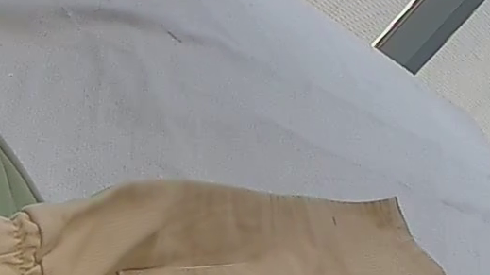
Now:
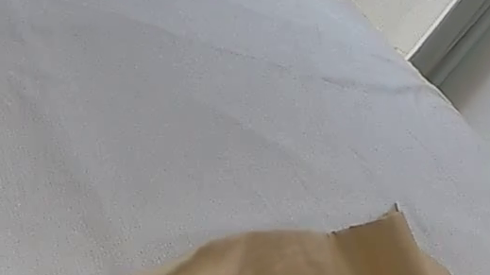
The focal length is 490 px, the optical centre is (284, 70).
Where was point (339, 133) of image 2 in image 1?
[456, 265]
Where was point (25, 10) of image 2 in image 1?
[172, 101]
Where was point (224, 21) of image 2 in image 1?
[353, 129]
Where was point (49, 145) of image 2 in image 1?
hidden
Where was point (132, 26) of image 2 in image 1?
[269, 129]
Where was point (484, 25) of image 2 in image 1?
out of view
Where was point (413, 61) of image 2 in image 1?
out of view
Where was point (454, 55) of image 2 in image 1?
out of view
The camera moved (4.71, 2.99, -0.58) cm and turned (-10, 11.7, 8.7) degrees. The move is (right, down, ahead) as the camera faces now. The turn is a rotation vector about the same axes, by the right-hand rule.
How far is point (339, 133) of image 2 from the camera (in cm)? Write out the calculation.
Same point in image 1: (456, 265)
Lens distortion: too large to triangulate
Estimated depth ≈ 65.5 cm
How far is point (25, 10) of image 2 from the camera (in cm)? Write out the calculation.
Same point in image 1: (172, 101)
Lens distortion: too large to triangulate
Estimated depth ≈ 41.3 cm
